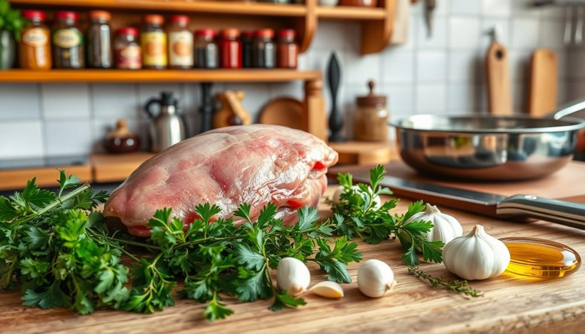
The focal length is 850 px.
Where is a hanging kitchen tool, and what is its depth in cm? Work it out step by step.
Pixel: (498, 77)
Edge pixels: (495, 27), (501, 115)
Span in pixels = sqrt((501 - 495)^2 + (115 - 27)^2) = 88 px
Real span ≈ 23.7 cm
Depth = focal length * real span / span in pixels = 850 * 23.7 / 88 = 228.9 cm
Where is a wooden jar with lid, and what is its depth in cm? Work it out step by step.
Pixel: (371, 117)
Edge pixels: (371, 80), (371, 141)
Span in pixels = 141 - 80 = 61 px
Real span ≈ 14.9 cm
Depth = focal length * real span / span in pixels = 850 * 14.9 / 61 = 207.6 cm
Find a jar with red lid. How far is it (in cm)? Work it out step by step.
Pixel: (34, 42)
Edge pixels: (33, 10), (35, 69)
Span in pixels = sqrt((35 - 33)^2 + (69 - 10)^2) = 59 px
Real span ≈ 12.2 cm
Depth = focal length * real span / span in pixels = 850 * 12.2 / 59 = 175.8 cm
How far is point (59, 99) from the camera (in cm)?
192.4
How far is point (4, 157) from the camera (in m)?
1.894
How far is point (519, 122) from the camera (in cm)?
150.0
